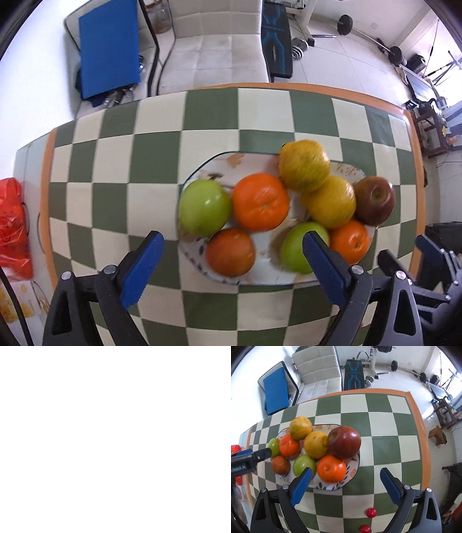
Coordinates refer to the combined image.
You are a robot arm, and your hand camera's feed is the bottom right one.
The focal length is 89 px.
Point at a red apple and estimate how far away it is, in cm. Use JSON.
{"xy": [344, 441], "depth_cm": 14.9}
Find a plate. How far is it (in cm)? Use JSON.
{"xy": [353, 472], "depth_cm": 18.5}
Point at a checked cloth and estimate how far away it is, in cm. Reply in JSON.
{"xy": [387, 435], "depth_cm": 22.3}
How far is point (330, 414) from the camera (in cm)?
25.4
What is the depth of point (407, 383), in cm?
115.3
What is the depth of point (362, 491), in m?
0.20
